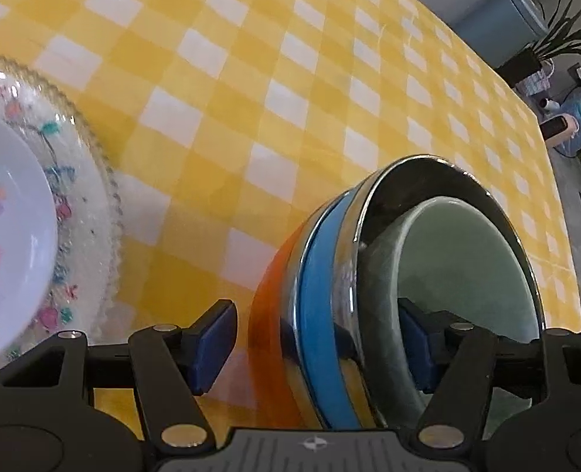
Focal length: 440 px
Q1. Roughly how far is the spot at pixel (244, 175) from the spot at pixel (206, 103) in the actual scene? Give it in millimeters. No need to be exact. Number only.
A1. 41

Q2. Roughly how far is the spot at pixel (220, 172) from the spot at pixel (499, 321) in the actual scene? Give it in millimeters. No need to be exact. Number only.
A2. 138

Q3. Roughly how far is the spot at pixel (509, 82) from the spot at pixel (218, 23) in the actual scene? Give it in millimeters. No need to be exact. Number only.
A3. 1919

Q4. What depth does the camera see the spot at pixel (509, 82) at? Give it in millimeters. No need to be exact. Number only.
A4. 1736

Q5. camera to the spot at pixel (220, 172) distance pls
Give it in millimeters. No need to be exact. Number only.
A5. 198

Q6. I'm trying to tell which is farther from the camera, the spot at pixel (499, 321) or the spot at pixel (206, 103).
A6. spot at pixel (206, 103)

